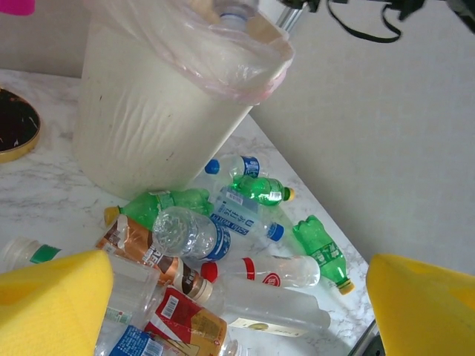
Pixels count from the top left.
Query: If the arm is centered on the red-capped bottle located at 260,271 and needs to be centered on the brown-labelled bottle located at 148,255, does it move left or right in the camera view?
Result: left
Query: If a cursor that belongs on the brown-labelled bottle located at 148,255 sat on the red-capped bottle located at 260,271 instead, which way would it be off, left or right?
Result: right
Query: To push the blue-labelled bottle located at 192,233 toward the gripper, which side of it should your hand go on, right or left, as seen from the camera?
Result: left
